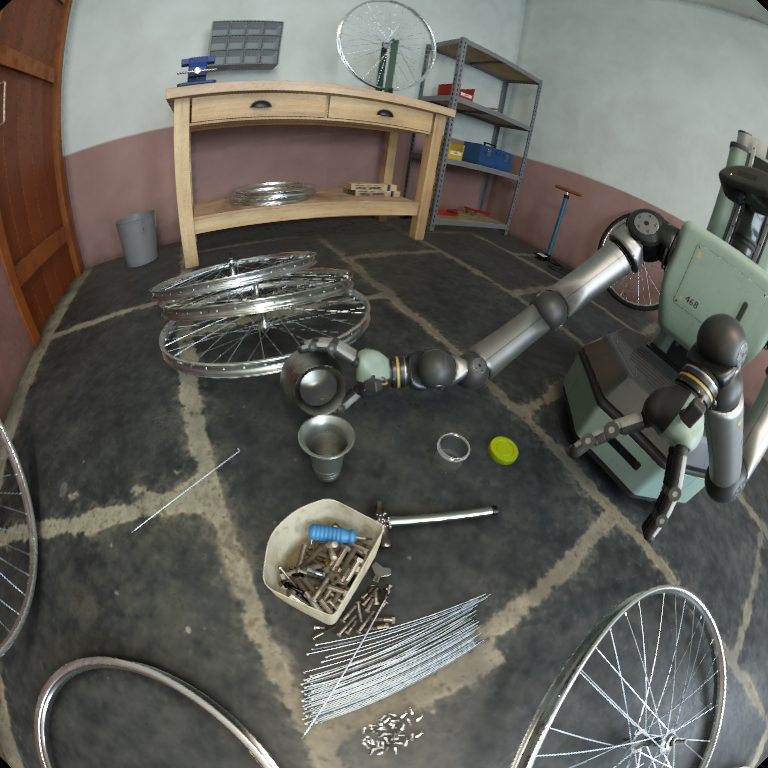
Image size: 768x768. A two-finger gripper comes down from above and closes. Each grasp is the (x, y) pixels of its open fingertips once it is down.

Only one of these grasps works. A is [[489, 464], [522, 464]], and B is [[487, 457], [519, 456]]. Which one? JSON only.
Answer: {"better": "B", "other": "slips"}

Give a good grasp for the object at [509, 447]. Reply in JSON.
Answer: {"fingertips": [[486, 442], [518, 462]]}

